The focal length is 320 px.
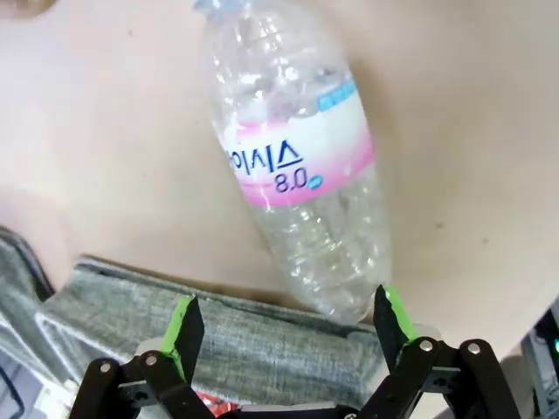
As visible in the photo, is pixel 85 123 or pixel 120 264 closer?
pixel 85 123

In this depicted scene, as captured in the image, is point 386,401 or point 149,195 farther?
point 149,195

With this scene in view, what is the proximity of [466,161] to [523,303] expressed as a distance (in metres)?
0.13

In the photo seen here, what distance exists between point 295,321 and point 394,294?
103 millimetres

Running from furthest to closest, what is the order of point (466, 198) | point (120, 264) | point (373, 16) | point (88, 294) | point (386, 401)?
point (120, 264)
point (88, 294)
point (466, 198)
point (373, 16)
point (386, 401)

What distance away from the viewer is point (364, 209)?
4.85 inches

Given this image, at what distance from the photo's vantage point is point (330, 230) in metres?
0.12

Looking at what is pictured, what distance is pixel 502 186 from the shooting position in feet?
0.46

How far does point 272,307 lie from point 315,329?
33mm

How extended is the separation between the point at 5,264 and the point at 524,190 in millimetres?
434

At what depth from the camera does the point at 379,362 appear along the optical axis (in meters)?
0.19

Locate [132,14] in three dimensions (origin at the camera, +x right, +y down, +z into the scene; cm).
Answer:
(-7.4, -10.3, 12.7)

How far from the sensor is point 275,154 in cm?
10.2

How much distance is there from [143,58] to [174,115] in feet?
0.12

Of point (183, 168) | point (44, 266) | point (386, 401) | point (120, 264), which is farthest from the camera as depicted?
point (44, 266)

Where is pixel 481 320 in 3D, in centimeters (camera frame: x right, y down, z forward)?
(15.1, 7.7, 19.7)

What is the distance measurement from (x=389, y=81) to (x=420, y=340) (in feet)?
0.35

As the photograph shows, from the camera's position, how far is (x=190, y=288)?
230 millimetres

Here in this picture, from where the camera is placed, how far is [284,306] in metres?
0.22

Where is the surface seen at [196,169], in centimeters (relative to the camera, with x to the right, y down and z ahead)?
(-4.5, -2.7, 17.3)

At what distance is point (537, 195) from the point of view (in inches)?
5.38

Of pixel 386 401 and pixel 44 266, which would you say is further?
pixel 44 266

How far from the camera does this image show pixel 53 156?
19.0 centimetres
